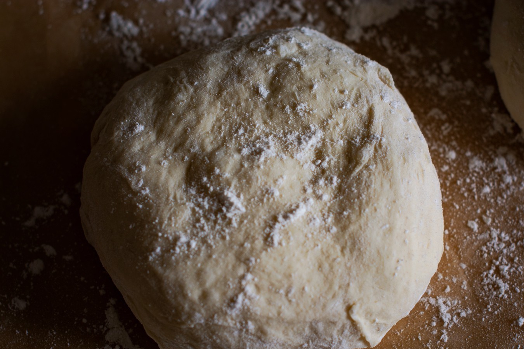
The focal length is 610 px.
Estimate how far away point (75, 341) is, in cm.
33.9
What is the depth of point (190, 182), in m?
0.29
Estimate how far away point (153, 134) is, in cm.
30.3
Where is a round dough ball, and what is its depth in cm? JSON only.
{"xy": [264, 199], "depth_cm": 28.9}
